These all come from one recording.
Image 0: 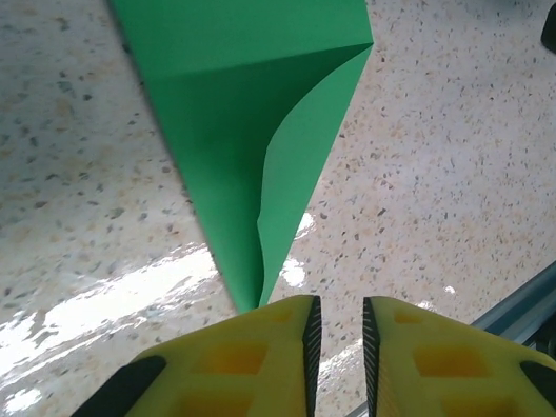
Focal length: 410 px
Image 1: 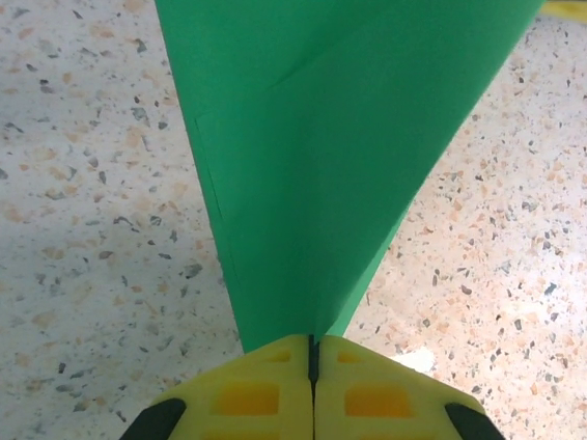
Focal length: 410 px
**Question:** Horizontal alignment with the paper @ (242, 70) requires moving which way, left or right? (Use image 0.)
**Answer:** left

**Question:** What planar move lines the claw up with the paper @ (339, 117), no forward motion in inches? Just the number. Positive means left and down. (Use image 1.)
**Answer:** -0.2, -1.8

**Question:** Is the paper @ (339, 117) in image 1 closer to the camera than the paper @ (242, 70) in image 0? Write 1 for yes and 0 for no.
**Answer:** 1

